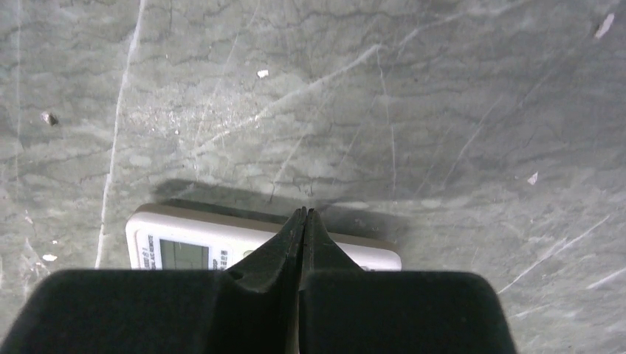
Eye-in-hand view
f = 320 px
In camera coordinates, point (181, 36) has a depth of 12 centimetres.
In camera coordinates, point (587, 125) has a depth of 14 centimetres.
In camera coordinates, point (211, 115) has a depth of 14 centimetres.
